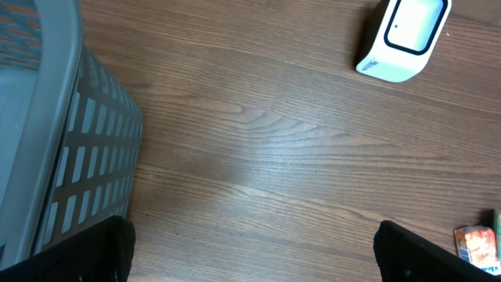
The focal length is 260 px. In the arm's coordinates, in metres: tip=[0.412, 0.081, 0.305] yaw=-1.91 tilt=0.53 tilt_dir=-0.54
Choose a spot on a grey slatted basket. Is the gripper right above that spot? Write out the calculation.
Grey slatted basket: pixel (63, 198)
Going straight down, the gripper lands at: (228, 174)
Gap right in the picture ≈ -0.116 m
Gap up in the picture ≈ -0.002 m
Picture right, in the arm's axes = (cos(yaw), sin(yaw)) = (cos(-1.91), sin(-1.91)) = (-0.333, -0.943)
Picture up, in the arm's axes = (-sin(yaw), cos(yaw)) = (0.943, -0.333)
Move = gap right × picture right + gap up × picture up = -0.116 × (-0.333, -0.943) + (-0.002) × (0.943, -0.333) = (0.037, 0.110) m
New position = tip + move = (0.412, 0.081) + (0.037, 0.110) = (0.449, 0.191) m
Length of the move = √(0.037² + 0.110²) = 0.116 m
Lined up (within 0.02 m)? 0.116 ≥ 0.02, so no
